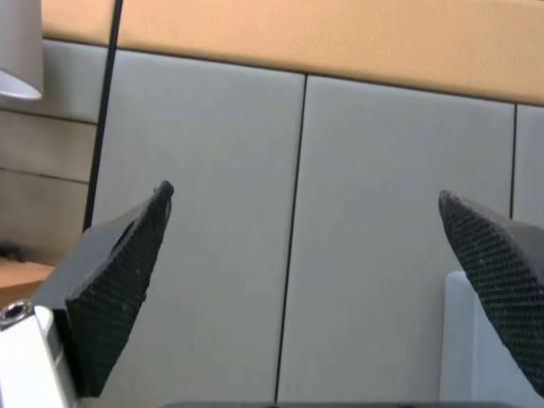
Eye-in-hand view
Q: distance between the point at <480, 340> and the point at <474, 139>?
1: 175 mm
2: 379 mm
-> 2: 379 mm
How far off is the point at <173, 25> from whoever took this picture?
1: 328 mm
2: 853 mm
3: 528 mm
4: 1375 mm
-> 2: 853 mm
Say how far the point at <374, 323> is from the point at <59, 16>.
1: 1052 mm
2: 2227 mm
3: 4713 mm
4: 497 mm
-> 1: 1052 mm
